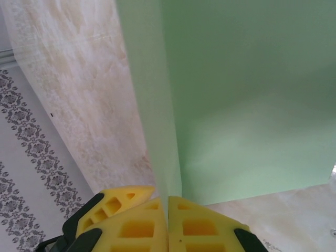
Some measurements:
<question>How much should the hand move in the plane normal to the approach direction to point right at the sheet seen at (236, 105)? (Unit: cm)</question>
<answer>right: 3.5 cm; up: 3.6 cm</answer>
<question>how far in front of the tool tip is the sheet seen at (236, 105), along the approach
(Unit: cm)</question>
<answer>3.3 cm</answer>
